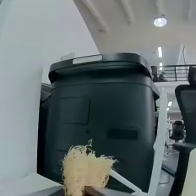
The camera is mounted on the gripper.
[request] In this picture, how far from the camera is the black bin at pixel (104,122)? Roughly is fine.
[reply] 53 centimetres
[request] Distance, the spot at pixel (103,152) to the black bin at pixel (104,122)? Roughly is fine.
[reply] 13 centimetres
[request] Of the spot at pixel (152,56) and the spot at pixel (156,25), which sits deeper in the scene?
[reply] The spot at pixel (152,56)
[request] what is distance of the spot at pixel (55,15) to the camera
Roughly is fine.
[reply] 215 centimetres
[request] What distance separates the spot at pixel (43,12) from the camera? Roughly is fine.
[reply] 64 centimetres
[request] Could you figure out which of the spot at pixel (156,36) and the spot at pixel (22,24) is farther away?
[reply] The spot at pixel (156,36)
